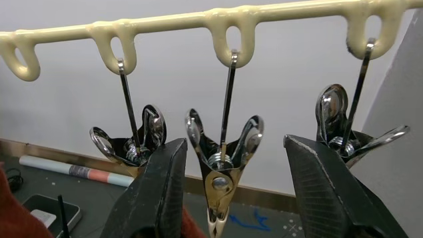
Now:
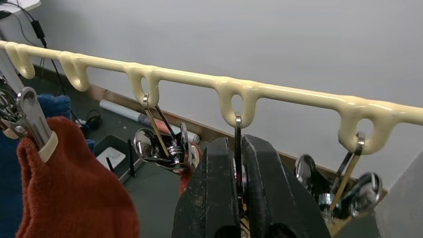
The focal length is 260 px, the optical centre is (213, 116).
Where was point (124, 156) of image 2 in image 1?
[54, 217]
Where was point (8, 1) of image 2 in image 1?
out of view
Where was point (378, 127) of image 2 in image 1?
moved
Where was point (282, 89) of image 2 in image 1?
moved
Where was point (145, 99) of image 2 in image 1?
moved
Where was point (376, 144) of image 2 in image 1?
moved
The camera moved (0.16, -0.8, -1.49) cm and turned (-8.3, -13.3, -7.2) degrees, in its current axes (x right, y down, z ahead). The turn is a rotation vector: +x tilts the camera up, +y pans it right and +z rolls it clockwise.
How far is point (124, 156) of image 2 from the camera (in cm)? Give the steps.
Same point in image 1: (54, 217)
Lens distortion: small
Corrected for the turn = (54, 217) rotated by (8.3, 13.3, 7.2) degrees = (124, 154)
Parallax in y = 154 - 156 = -2 px, too small to triangulate
Estimated depth ≈ 108.3 cm
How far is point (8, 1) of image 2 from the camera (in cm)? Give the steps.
Same point in image 1: out of view, so can't triangulate
Estimated depth ≈ 93.4 cm
